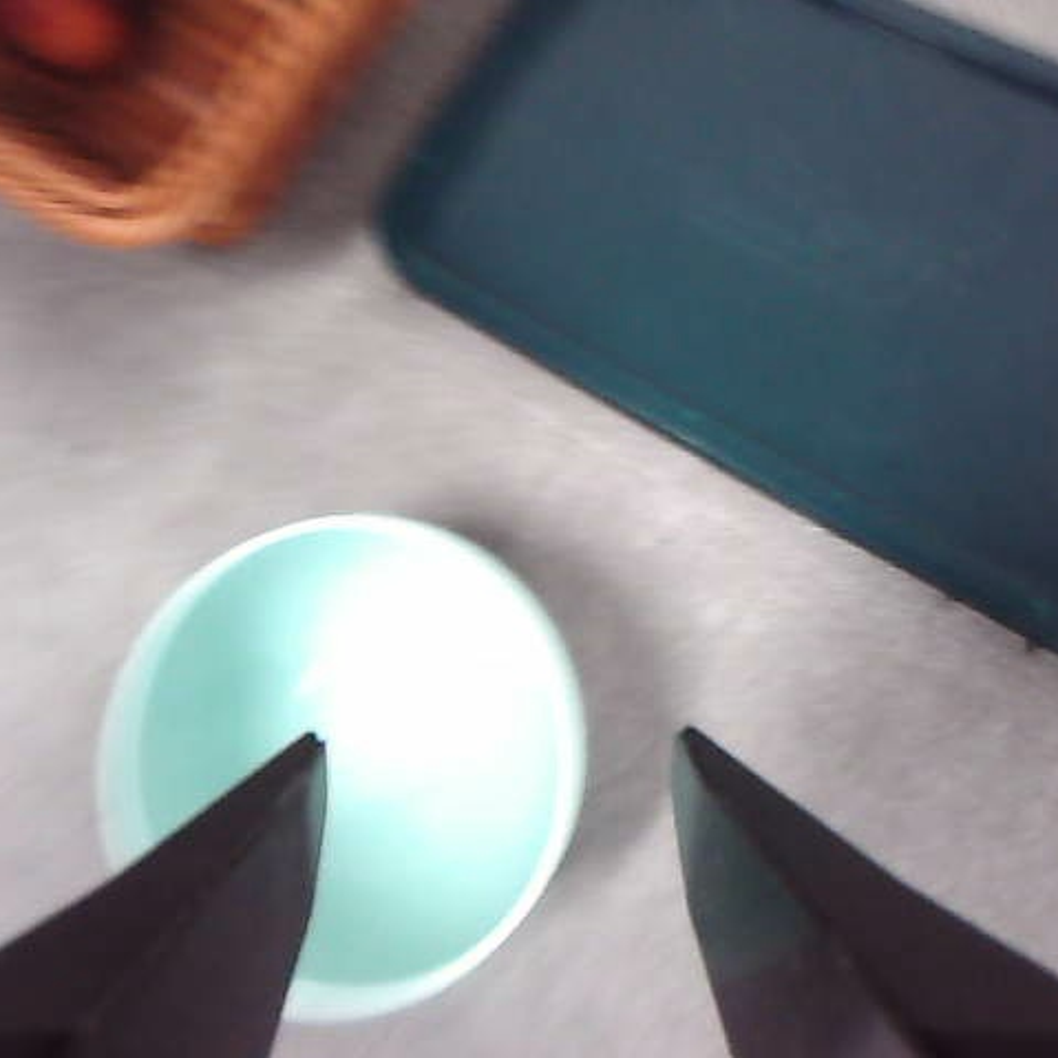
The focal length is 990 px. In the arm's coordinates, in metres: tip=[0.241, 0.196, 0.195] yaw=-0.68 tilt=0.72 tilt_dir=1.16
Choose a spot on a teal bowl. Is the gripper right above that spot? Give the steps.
Teal bowl: pixel (381, 637)
Going straight down, the gripper lands at: (629, 815)
Offset right in the picture ~ -0.074 m
Offset up in the picture ~ 0.052 m
Picture right, in the arm's axes = (cos(yaw), sin(yaw)) = (cos(-0.68), sin(-0.68)) = (0.778, -0.629)
Picture up, in the arm's axes = (-sin(yaw), cos(yaw)) = (0.629, 0.778)
Move = offset right * picture right + offset up * picture up = -0.074 * (0.778, -0.629) + 0.052 * (0.629, 0.778) = (-0.025, 0.087) m
Target = tip + move = (0.241, 0.196) + (-0.025, 0.087) = (0.216, 0.283) m
Distance to move = sqrt((-0.025)**2 + 0.087**2) = 0.091 m
Lined up (within 0.02 m)? 0.091 >= 0.02, so no
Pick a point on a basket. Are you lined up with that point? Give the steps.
Basket: pixel (115, 153)
Going straight down, the gripper lands at: (629, 815)
Offset right in the picture ~ -0.174 m
Offset up in the picture ~ 0.226 m
Picture right, in the arm's axes = (cos(yaw), sin(yaw)) = (cos(-0.68), sin(-0.68)) = (0.778, -0.629)
Picture up, in the arm's axes = (-sin(yaw), cos(yaw)) = (0.629, 0.778)
Move = offset right * picture right + offset up * picture up = -0.174 * (0.778, -0.629) + 0.226 * (0.629, 0.778) = (0.007, 0.285) m
Target = tip + move = (0.241, 0.196) + (0.007, 0.285) = (0.248, 0.481) m
Distance to move = sqrt(0.007**2 + 0.285**2) = 0.285 m
Lined up (within 0.02 m)? 0.285 >= 0.02, so no
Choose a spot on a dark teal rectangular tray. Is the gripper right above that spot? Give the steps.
Dark teal rectangular tray: pixel (853, 241)
Going straight down, the gripper lands at: (629, 815)
Offset right in the picture ~ 0.075 m
Offset up in the picture ~ 0.170 m
Picture right, in the arm's axes = (cos(yaw), sin(yaw)) = (cos(-0.68), sin(-0.68)) = (0.778, -0.629)
Picture up, in the arm's axes = (-sin(yaw), cos(yaw)) = (0.629, 0.778)
Move = offset right * picture right + offset up * picture up = 0.075 * (0.778, -0.629) + 0.170 * (0.629, 0.778) = (0.165, 0.085) m
Target = tip + move = (0.241, 0.196) + (0.165, 0.085) = (0.406, 0.281) m
Distance to move = sqrt(0.165**2 + 0.085**2) = 0.186 m
Lined up (within 0.02 m)? 0.186 >= 0.02, so no
